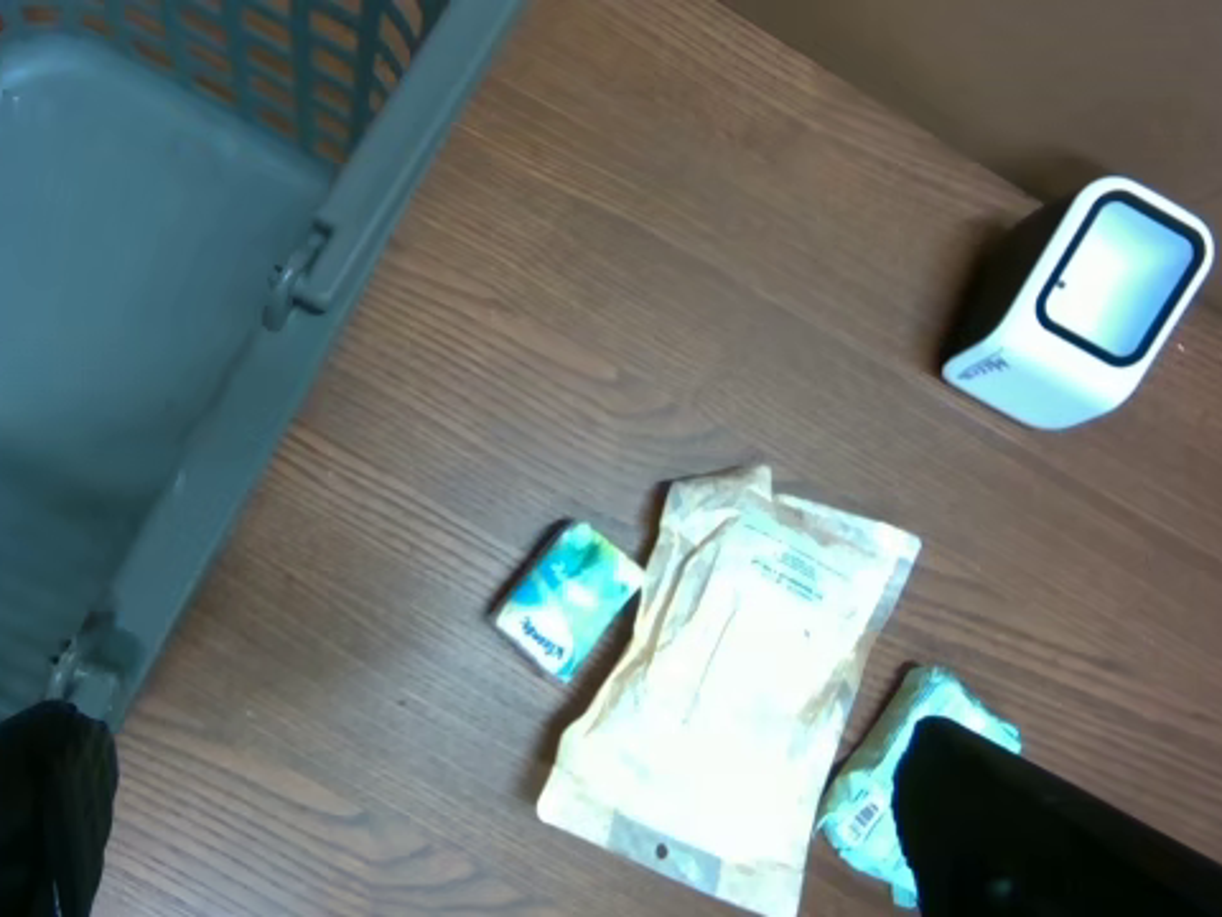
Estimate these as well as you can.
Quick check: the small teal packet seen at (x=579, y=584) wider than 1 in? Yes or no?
Yes.

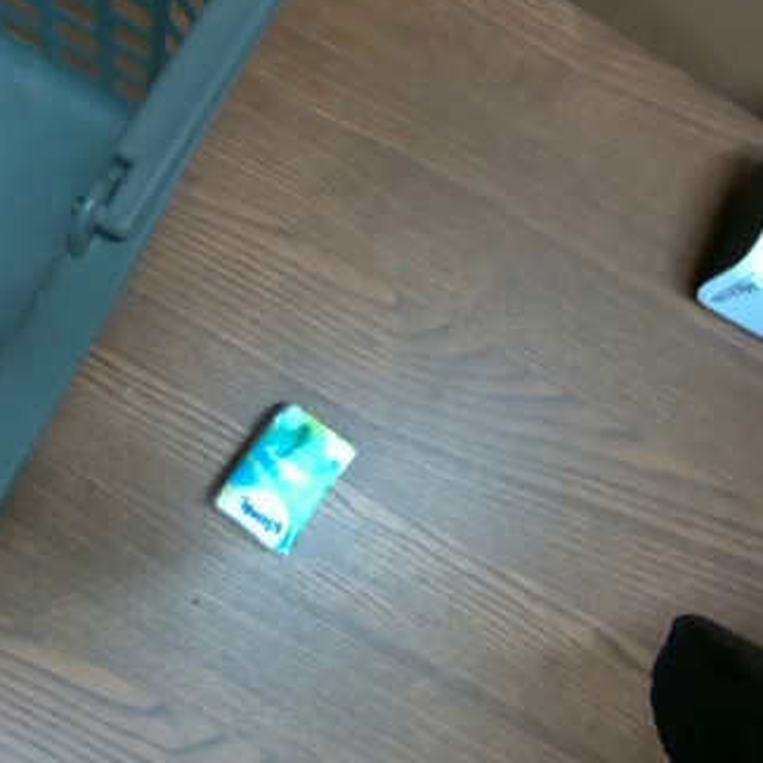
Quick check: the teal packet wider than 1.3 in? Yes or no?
Yes.

